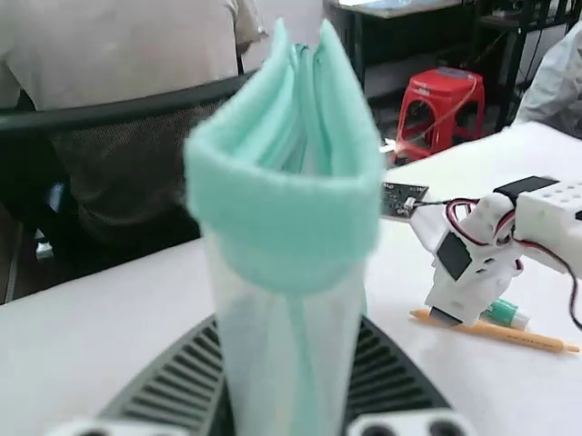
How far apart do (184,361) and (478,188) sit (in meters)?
0.564

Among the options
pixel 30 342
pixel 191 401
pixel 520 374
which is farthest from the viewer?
pixel 30 342

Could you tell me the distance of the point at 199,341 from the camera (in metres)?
0.133

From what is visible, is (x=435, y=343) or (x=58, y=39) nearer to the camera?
(x=435, y=343)

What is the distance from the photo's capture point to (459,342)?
364 millimetres

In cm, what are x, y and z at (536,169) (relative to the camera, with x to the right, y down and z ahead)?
(36.3, -7.5, 61.4)

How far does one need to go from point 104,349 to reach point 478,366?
0.363m

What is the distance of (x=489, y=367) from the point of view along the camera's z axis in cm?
34.1

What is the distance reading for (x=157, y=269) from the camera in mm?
518

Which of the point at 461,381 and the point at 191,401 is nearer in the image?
the point at 191,401

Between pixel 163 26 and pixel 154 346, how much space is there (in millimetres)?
449

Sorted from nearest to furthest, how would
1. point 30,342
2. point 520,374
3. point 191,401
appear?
point 191,401, point 520,374, point 30,342

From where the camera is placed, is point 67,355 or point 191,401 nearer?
point 191,401

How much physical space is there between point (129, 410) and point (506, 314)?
37.1cm

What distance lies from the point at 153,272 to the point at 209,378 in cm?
42.1

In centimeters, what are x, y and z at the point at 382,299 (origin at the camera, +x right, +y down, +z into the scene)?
(9.2, 8.1, 41.8)

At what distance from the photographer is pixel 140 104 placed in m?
0.553

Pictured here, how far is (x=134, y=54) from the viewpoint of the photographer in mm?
597

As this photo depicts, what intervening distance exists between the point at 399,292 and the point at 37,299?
0.438 meters

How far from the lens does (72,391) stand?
39.8cm

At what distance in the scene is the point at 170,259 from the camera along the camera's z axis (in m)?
0.529

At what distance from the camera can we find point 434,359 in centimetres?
35.5

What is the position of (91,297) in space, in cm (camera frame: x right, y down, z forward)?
(-24.3, 9.4, 49.9)
